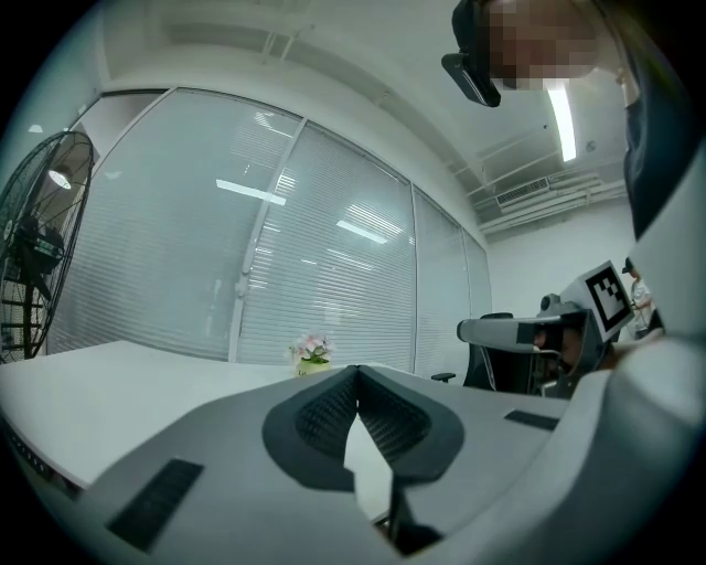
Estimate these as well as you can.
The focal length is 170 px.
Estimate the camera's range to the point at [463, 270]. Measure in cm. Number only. 175.6
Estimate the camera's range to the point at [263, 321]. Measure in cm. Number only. 64.3
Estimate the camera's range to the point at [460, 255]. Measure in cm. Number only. 176.8
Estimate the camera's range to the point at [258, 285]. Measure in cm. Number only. 65.4
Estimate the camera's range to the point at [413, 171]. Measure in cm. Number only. 149.7
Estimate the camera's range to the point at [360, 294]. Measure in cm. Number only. 92.6
